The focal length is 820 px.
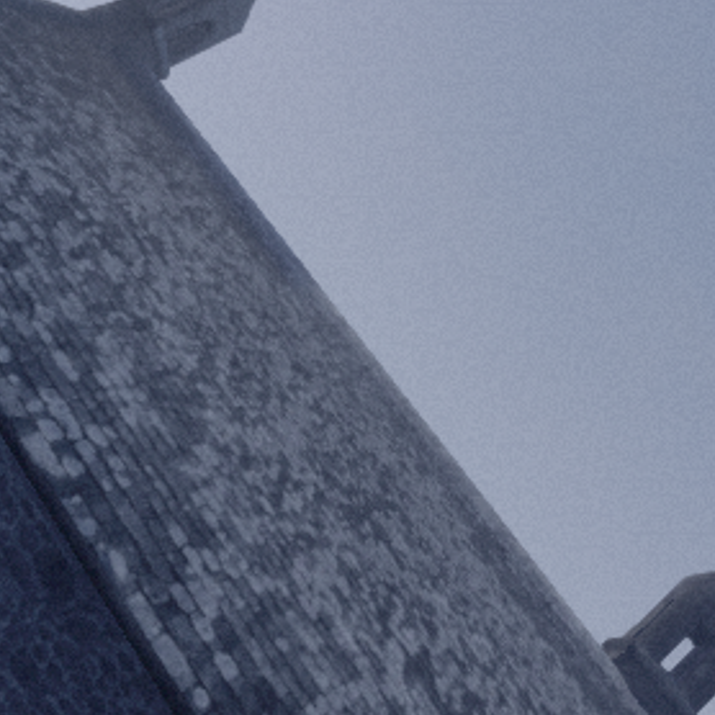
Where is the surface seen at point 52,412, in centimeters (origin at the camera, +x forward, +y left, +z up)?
(1135, 410, -69)

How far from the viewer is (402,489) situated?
52.6 ft

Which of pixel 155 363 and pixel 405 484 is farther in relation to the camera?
pixel 405 484

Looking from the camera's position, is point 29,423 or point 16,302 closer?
point 29,423

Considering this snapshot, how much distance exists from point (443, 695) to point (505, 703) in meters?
1.58

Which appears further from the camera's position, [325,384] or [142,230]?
[325,384]

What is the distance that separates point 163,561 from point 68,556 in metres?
1.18

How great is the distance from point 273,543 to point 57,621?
329 centimetres

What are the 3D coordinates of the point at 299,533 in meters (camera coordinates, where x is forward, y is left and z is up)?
(13.05, 0.89, -2.66)

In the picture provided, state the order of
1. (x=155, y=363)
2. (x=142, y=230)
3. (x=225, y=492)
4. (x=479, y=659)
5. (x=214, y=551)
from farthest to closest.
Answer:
(x=142, y=230)
(x=479, y=659)
(x=155, y=363)
(x=225, y=492)
(x=214, y=551)

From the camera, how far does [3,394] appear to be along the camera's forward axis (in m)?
11.0

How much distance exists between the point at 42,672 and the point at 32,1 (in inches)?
580

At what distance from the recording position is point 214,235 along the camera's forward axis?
17296 millimetres

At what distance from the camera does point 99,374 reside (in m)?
12.4

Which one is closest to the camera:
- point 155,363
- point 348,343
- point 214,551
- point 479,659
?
point 214,551

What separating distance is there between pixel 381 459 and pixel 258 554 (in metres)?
4.55

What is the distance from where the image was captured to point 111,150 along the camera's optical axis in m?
16.7

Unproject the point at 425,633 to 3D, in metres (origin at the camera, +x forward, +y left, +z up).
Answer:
(13.68, -1.11, -4.39)

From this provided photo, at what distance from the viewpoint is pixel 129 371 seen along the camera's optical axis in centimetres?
1285

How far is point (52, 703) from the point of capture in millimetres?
9974

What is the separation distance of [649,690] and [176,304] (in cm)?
1189

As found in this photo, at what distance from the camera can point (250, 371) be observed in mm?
14966

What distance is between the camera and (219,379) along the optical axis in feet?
46.6
